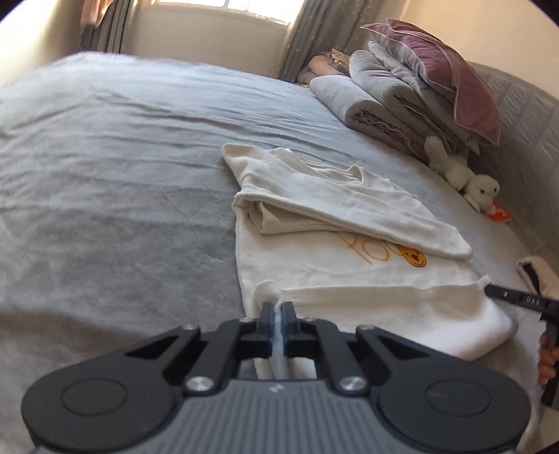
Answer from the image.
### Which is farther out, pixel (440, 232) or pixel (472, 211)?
pixel (472, 211)

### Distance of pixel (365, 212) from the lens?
0.309 m

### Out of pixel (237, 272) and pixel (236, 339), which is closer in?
pixel (236, 339)

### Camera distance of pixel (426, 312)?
0.210 m

